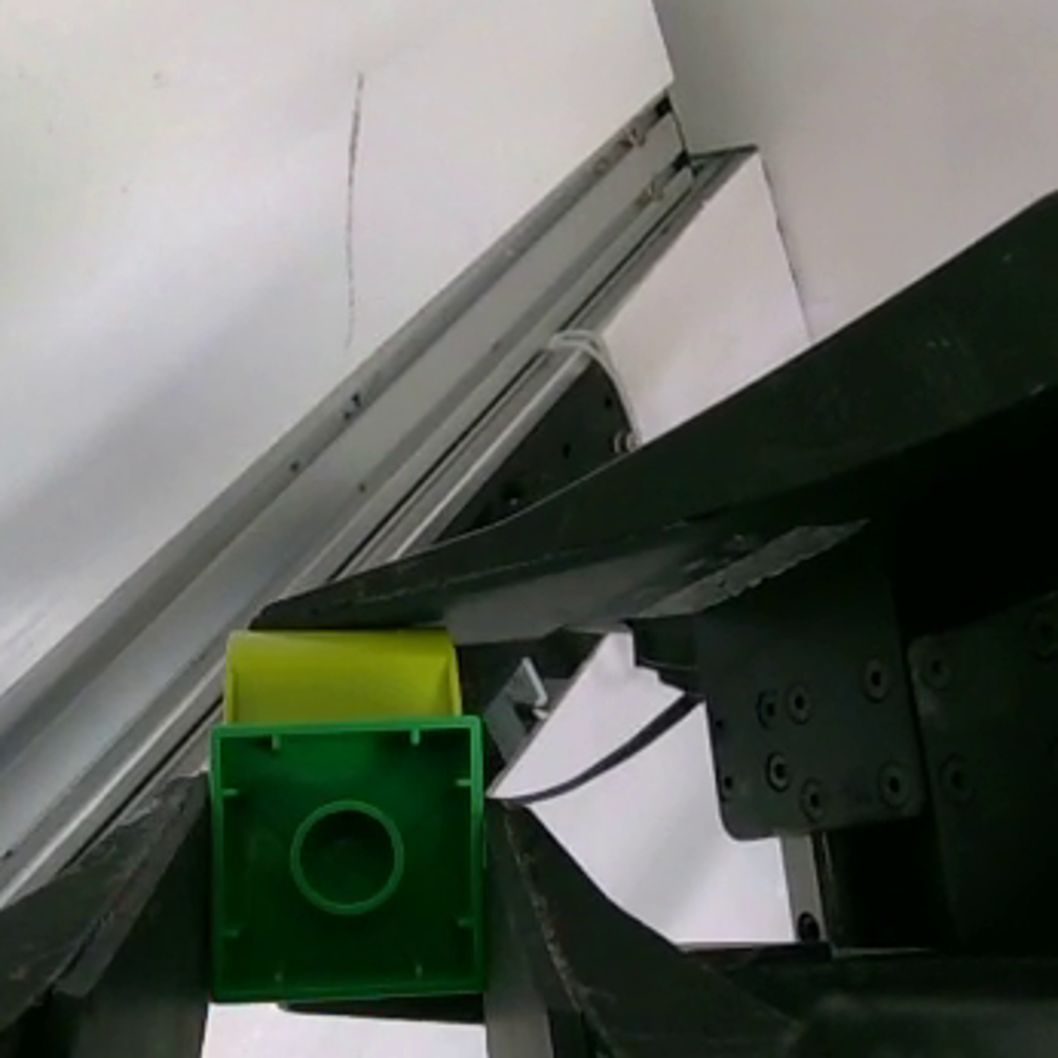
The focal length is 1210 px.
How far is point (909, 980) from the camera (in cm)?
13.8
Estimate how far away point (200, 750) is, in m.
0.420
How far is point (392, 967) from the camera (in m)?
0.145
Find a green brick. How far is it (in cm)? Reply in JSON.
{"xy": [347, 824], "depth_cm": 14.5}
